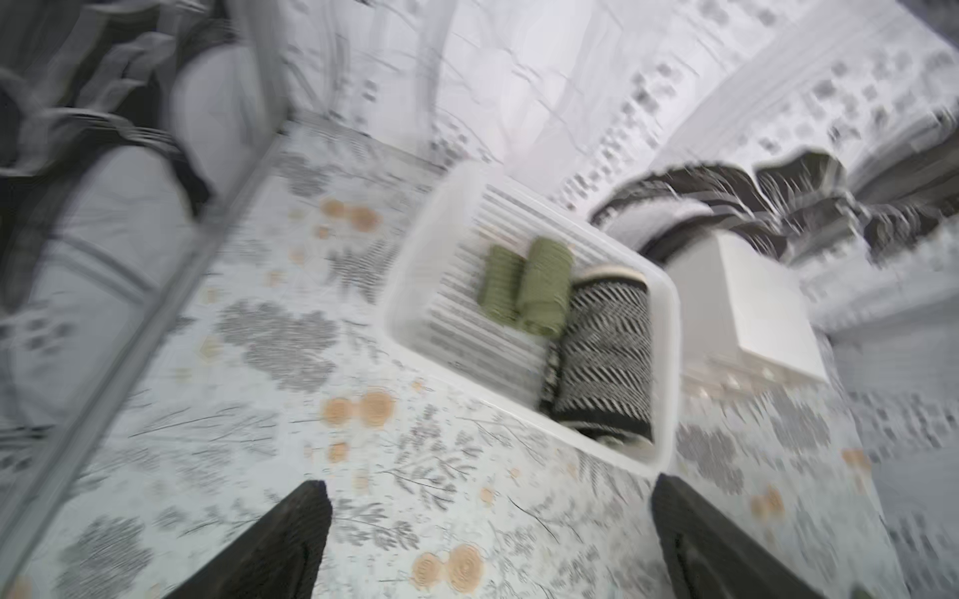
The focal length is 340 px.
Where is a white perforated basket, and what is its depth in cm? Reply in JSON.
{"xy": [481, 210], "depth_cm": 47.3}
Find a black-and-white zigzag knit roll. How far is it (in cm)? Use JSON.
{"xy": [597, 383], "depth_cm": 38.3}
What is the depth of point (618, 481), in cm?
45.0
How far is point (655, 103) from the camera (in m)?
0.442
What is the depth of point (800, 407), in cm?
62.7
